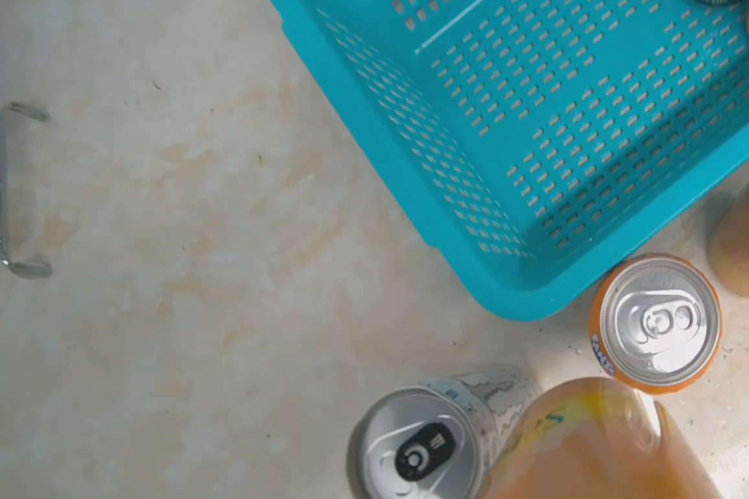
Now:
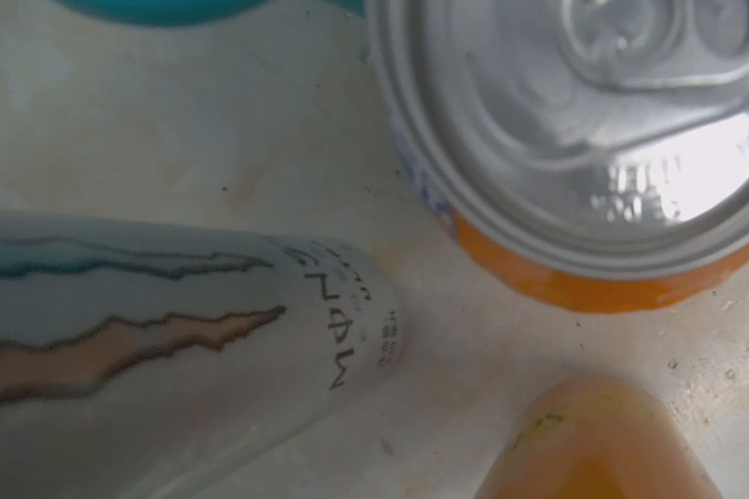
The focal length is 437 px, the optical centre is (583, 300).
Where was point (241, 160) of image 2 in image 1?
[465, 328]
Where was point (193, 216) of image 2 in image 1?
[441, 357]
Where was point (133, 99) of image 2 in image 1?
[415, 303]
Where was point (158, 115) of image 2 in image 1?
[426, 310]
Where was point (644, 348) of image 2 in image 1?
[674, 413]
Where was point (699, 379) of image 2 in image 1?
[706, 428]
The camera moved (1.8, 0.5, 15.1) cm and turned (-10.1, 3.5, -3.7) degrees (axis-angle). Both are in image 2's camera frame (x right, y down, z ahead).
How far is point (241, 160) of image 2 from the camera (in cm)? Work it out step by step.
Same point in image 1: (465, 328)
Lens distortion: small, but non-square pixels can throw off triangulation
Depth ≈ 15.5 cm
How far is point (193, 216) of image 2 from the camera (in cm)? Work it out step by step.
Same point in image 1: (441, 357)
Lens distortion: small
With the camera's turn undone = (441, 357) rotated by (10.1, -3.5, 3.7) degrees = (411, 270)
Parallax in x = 411 − 193 = 218 px
Pixels from centre = 411 − 583 = -172 px
Depth = (focal length × move right − pixels from centre × move ahead) / parallax = (437 × 1.8 − (-172) × 15.1) / 218 = (786.6 − (-2597.2)) / 218 = 3383.8 / 218 = 15.5 cm
